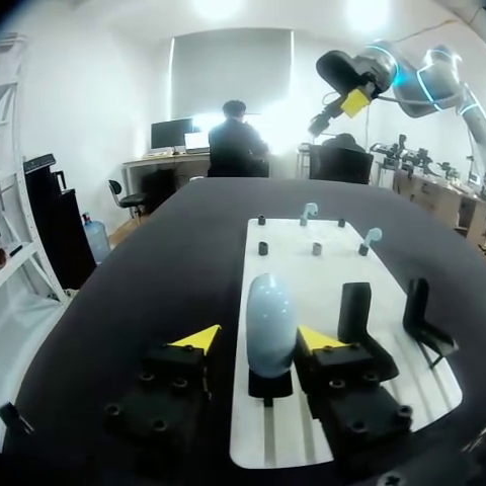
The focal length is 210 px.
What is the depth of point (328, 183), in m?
0.613
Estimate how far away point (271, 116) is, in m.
1.961
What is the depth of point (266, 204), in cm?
40.7
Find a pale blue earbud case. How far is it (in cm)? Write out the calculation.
Position in the image: (269, 322)
Opposite edges: (246, 326), (297, 326)
Apparent size = 297 - 246 = 51 px
True size ≈ 2.3 cm
Depth = focal length * true size / apparent size = 210 * 2.3 / 51 = 9.5 cm
